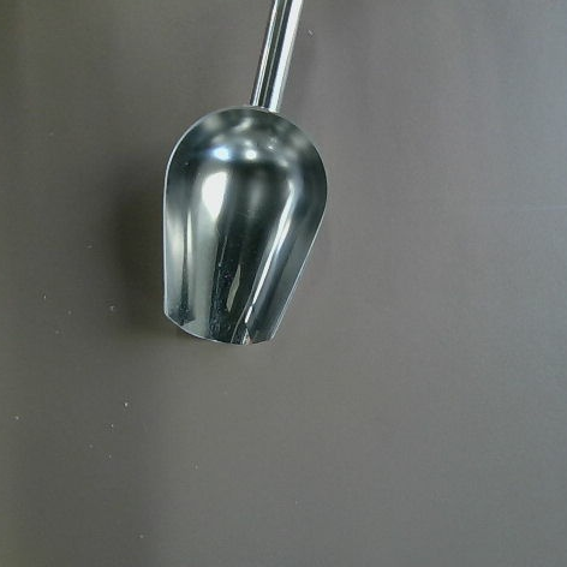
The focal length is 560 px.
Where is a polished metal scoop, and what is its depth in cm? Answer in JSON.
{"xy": [242, 256], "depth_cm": 34.2}
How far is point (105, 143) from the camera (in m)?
0.362
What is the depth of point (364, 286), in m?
0.366
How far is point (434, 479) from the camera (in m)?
0.366
